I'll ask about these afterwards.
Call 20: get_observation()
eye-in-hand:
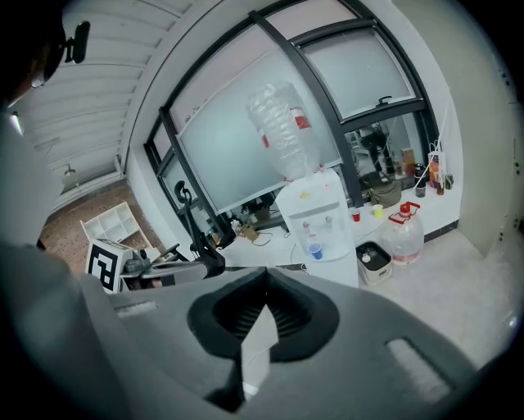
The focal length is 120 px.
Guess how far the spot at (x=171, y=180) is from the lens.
1.84 m.
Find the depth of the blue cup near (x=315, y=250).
0.61 m.
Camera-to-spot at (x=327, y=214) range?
0.54 m.
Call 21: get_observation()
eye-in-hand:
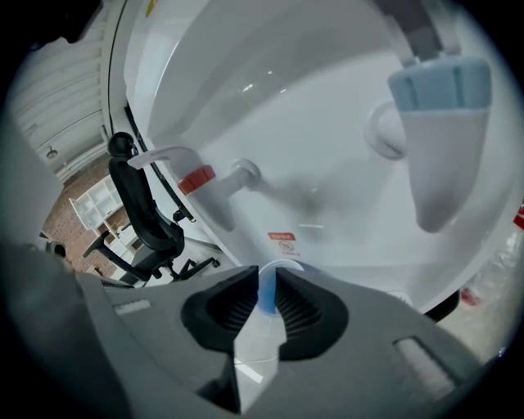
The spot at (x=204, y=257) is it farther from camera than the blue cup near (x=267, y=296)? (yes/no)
Yes.
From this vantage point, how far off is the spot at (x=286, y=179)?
0.09 m.
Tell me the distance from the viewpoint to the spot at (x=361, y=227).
0.08 m.
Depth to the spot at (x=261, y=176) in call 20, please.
1.26 m.
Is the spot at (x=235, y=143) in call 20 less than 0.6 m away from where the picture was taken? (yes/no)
No.
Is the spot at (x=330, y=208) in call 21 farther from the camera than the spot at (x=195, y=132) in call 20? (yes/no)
No.
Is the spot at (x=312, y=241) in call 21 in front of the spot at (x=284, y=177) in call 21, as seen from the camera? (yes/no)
No.
